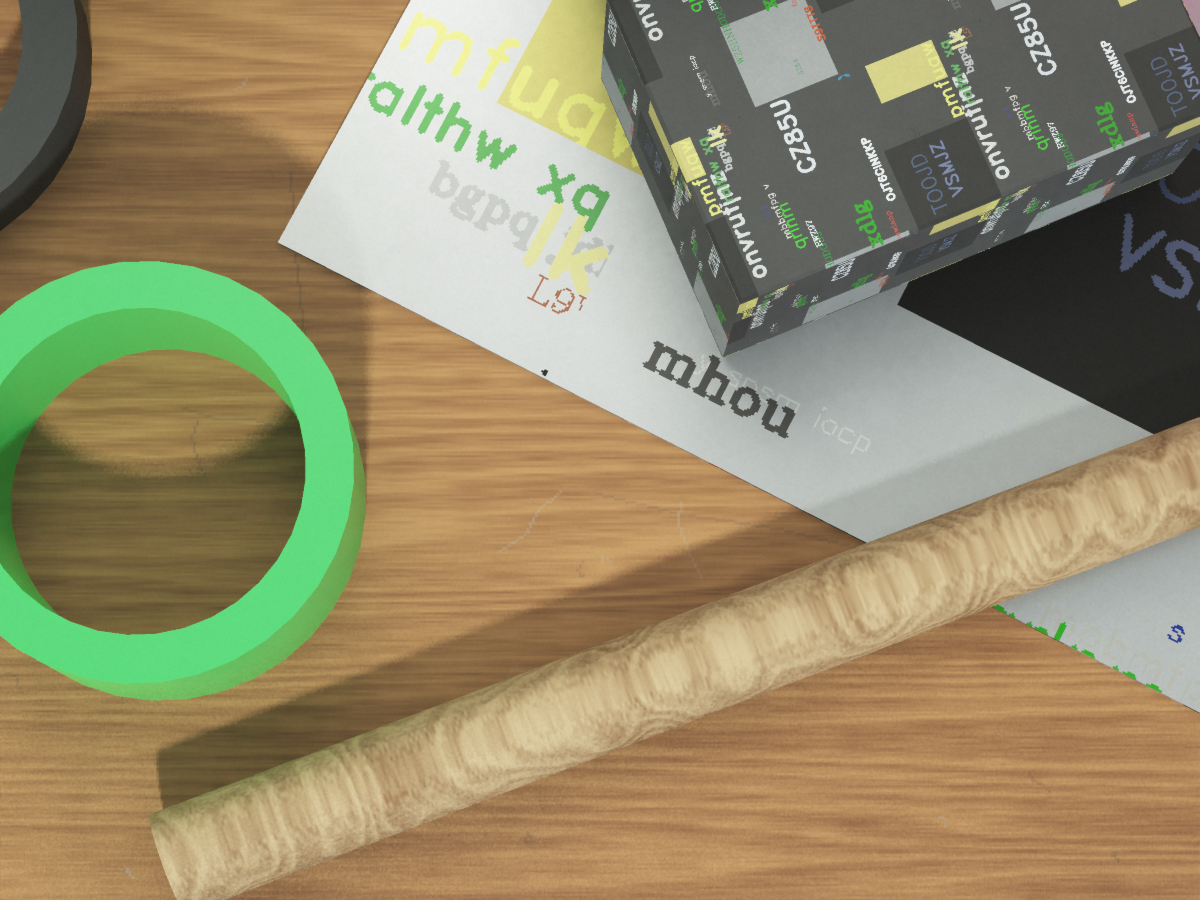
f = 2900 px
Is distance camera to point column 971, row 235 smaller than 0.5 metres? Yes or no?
no
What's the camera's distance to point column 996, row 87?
~0.666 metres
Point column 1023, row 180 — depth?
~0.662 metres
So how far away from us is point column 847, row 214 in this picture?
~0.660 metres
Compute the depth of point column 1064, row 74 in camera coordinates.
~0.667 metres
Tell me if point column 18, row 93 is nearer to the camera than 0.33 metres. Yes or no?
no
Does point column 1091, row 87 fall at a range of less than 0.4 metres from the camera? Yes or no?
no
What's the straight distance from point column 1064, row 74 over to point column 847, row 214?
~0.060 metres
